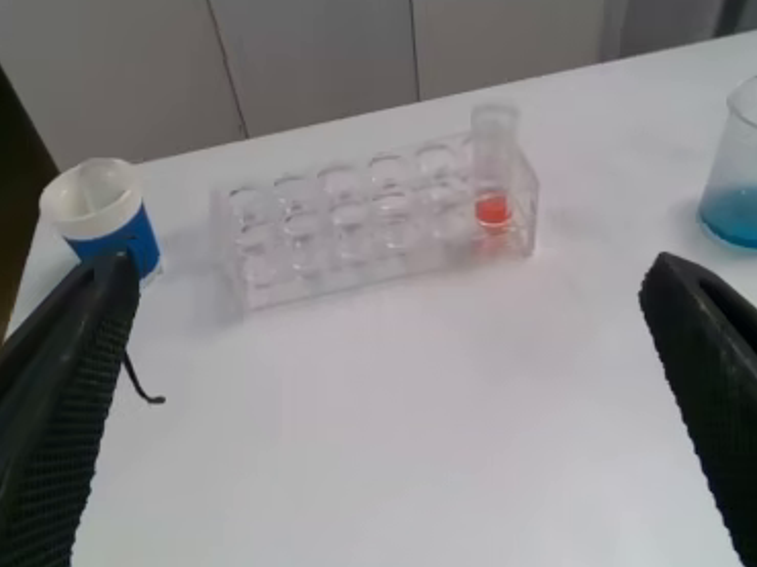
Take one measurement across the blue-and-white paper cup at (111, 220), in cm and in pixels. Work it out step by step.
Actual size ≈ 6.4 cm
Edges: (62, 234), (145, 212)
Size in pixels = √((145 - 62)² + (234 - 212)²) = 86 px
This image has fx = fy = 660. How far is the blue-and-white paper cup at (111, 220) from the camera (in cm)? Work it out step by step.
Depth = focal length · actual size / size in pixels = 660 · 6.4 / 86 = 49.1 cm
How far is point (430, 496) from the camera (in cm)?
39.3
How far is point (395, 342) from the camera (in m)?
0.474
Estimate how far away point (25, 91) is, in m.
1.226
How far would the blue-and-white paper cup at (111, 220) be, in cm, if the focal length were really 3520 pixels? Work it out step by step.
Depth = focal length · actual size / size in pixels = 3520 · 6.4 / 86 = 262.0 cm
